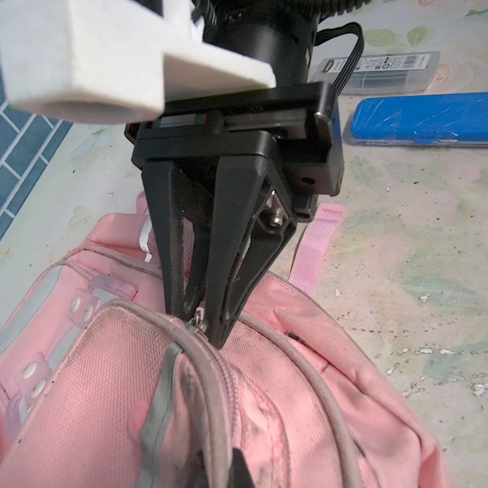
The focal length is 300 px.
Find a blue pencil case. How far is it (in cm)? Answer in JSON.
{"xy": [448, 115], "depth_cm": 28.1}
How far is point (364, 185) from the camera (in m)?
0.300
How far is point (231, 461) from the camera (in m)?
0.080
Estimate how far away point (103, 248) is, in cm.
28.0
